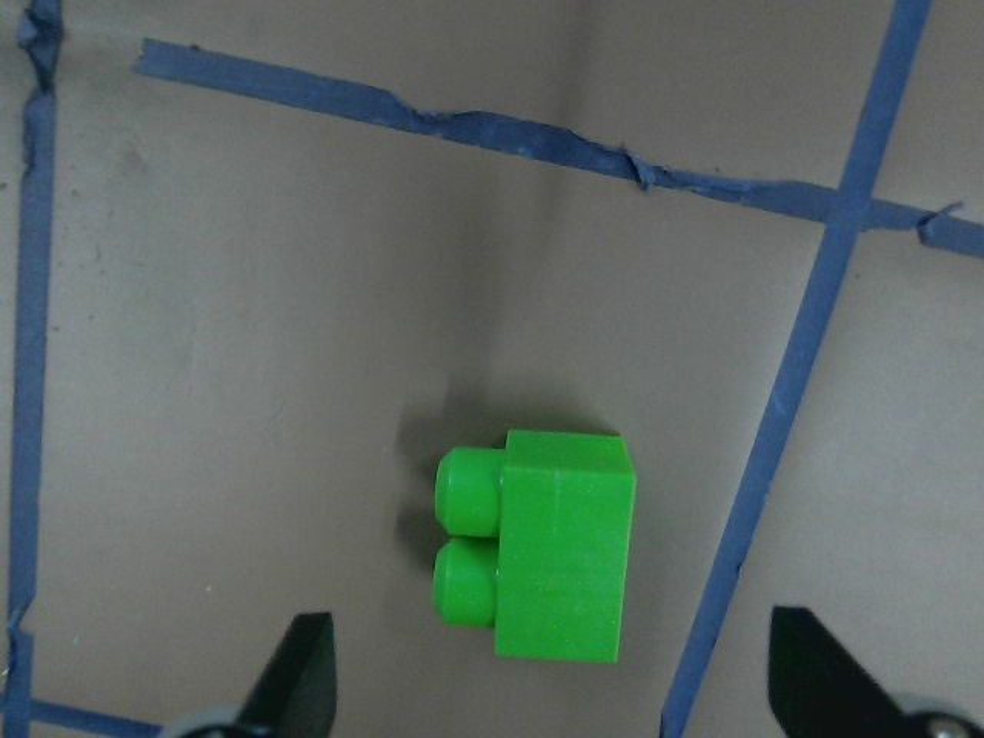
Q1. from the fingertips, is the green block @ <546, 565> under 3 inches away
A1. Yes

